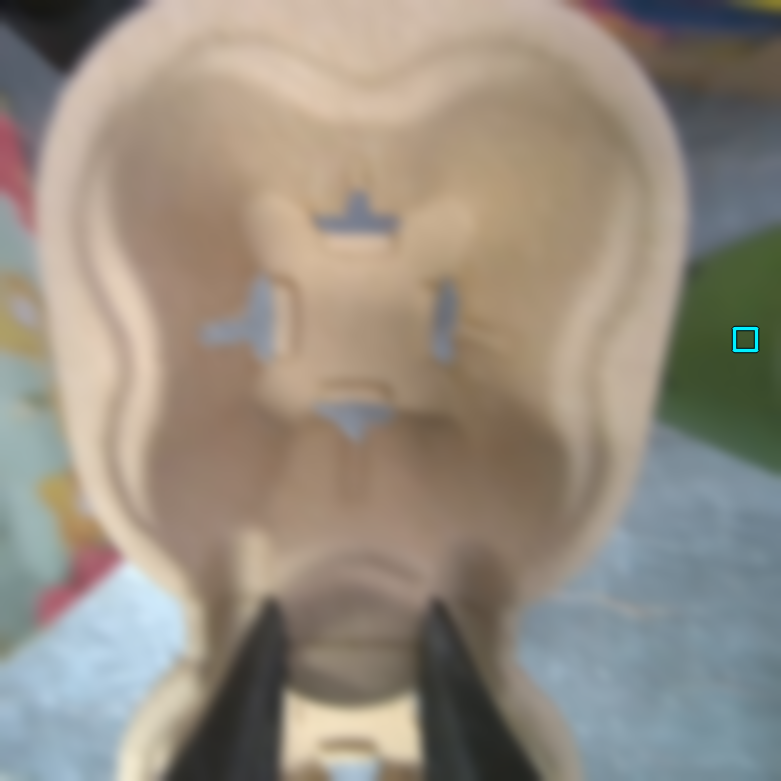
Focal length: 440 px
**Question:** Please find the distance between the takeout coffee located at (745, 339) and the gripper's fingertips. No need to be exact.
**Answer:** About 5 in.

